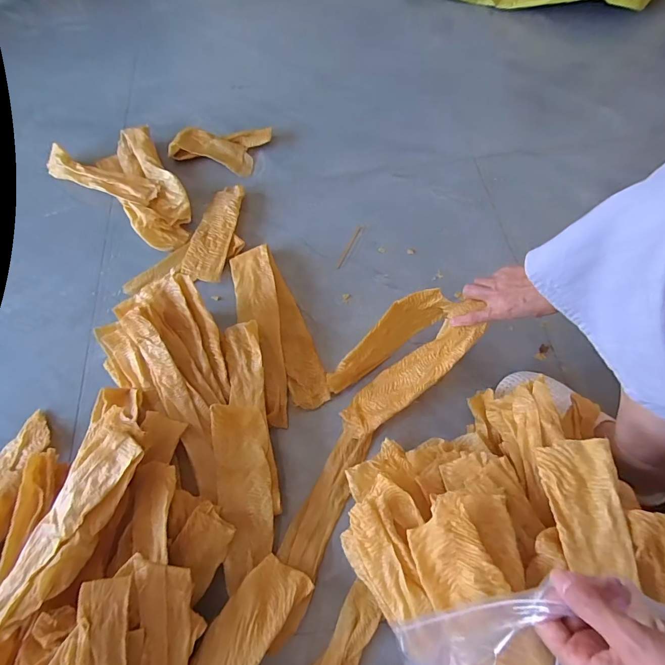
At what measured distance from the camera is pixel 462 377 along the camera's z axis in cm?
64.8

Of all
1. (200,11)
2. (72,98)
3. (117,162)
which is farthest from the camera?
(200,11)

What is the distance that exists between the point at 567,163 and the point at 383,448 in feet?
2.438

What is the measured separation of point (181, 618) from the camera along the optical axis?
44.8cm

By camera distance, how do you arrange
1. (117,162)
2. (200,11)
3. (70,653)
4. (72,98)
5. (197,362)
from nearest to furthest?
(70,653)
(197,362)
(117,162)
(72,98)
(200,11)

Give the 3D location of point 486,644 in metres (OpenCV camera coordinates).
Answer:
(0.130, 0.264, 0.332)

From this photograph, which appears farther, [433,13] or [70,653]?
[433,13]

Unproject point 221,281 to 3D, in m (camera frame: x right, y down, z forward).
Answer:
(-0.205, -0.095, 0.725)

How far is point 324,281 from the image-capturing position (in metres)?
0.727

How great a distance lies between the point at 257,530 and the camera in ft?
1.719

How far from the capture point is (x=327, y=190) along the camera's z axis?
0.814 metres

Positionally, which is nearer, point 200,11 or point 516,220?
point 516,220

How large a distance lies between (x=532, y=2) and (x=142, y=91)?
3.480ft

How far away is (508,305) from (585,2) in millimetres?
987

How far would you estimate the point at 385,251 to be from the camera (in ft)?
2.450

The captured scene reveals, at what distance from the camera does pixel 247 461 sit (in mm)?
544

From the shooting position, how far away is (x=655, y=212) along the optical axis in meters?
0.259

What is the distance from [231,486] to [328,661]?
23.9 cm

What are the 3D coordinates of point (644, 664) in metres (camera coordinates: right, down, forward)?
(0.178, 0.190, 0.225)

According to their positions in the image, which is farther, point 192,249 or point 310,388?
point 192,249

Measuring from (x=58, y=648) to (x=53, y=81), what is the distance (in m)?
1.246

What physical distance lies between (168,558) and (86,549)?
93mm

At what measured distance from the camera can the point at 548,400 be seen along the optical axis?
19.08 inches
